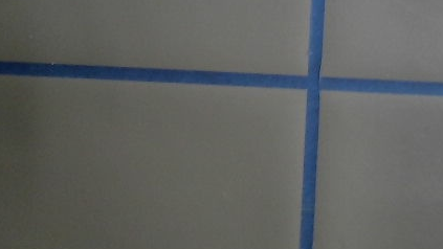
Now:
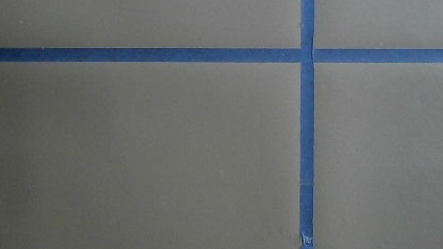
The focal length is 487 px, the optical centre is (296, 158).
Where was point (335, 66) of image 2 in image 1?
[341, 95]
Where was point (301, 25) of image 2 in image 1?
[309, 52]
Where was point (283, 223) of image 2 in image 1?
[282, 247]
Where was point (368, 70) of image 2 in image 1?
[373, 100]
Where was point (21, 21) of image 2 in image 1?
[31, 36]
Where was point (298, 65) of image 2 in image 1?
[305, 92]
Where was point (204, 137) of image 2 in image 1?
[209, 159]
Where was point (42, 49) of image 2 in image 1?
[51, 65]
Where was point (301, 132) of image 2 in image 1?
[304, 158]
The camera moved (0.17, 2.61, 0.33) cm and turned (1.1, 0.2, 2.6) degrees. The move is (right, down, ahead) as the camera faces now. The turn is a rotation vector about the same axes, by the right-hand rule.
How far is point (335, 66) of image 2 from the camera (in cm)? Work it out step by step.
Match in image 1: (341, 95)
Lens distortion: small
With the camera's turn undone = (341, 95) rotated by (-1.1, -0.2, -2.6) degrees = (336, 103)
Parallax in y = 103 - 66 = 37 px
Pixels from centre = 103 - 158 = -55 px
Depth = (focal length × move down - pixels from centre × move ahead) / parallax = (487 × 2.61 - (-55) × 0.33) / 37 = (1271.07 - (-18.15)) / 37 = 1289.22 / 37 = 34.8 cm
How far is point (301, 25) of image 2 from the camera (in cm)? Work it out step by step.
Match in image 1: (309, 52)
Lens distortion: small
With the camera's turn undone = (309, 52) rotated by (-1.1, -0.2, -2.6) degrees = (303, 61)
Parallax in y = 61 - 25 = 36 px
Pixels from centre = 61 - 158 = -97 px
Depth = (focal length × move down - pixels from centre × move ahead) / parallax = (487 × 2.61 - (-97) × 0.33) / 36 = (1271.07 - (-32.01)) / 36 = 1303.08 / 36 = 36.2 cm
